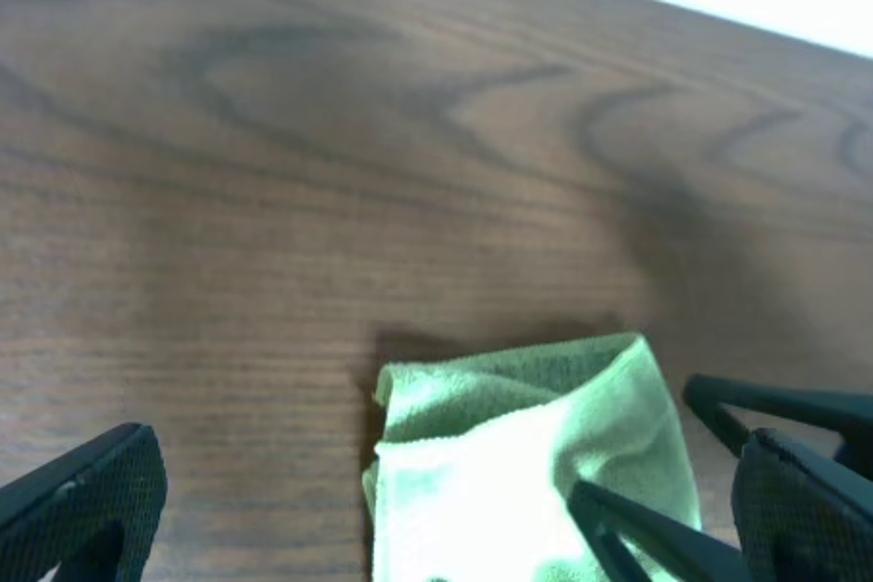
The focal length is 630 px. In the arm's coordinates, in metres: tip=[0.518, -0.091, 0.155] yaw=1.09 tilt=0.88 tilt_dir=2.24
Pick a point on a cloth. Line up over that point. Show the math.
Cloth: at (517, 421)
Where the gripper would land: (247, 451)
Error right in the picture ≈ 0.090 m
Error up in the picture ≈ 0.012 m
Picture right, in the arm's axes = (cos(yaw), sin(yaw)) = (cos(1.09), sin(1.09)) = (0.462, 0.887)
Picture up, in the arm's axes = (-sin(yaw), cos(yaw)) = (-0.887, 0.462)
Move = error right × picture right + error up × picture up = 0.090 × (0.462, 0.887) + 0.012 × (-0.887, 0.462) = (0.031, 0.085) m
Target = tip + move = (0.518, -0.091) + (0.031, 0.085) = (0.549, -0.006) m
Length of the move = √(0.031² + 0.085²) = 0.090 m
Lined up to begin with (within 0.02 m)? 0.090 ≥ 0.02, so no
